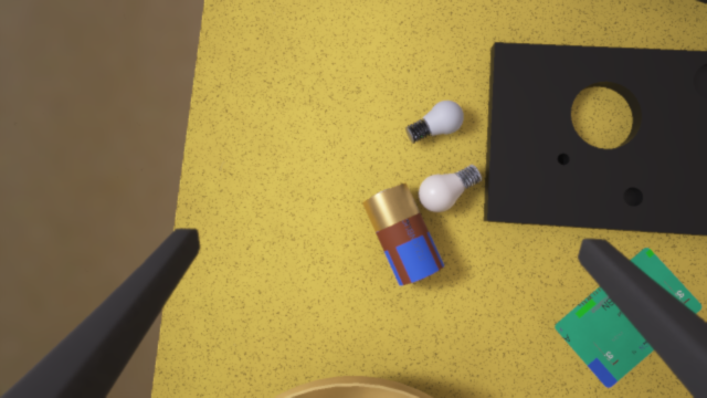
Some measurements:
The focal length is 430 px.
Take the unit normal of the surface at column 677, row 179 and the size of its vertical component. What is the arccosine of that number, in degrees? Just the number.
0
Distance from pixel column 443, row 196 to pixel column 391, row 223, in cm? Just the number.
4
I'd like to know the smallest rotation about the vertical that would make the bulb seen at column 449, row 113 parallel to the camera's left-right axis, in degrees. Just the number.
26
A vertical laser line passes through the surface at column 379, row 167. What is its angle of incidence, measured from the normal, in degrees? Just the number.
0
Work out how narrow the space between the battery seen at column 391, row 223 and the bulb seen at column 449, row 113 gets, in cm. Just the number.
3
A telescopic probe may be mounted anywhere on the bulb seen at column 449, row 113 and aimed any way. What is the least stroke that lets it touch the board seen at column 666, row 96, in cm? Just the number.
2
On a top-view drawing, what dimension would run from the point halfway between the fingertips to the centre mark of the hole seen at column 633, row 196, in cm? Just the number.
17
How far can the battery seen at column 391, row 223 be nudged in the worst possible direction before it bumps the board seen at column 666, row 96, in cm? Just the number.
4
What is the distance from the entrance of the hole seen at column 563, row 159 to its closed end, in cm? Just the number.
1
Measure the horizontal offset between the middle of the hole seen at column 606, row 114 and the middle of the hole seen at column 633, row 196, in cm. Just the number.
6
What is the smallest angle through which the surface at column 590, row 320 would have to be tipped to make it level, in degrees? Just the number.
0
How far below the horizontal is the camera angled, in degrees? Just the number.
84
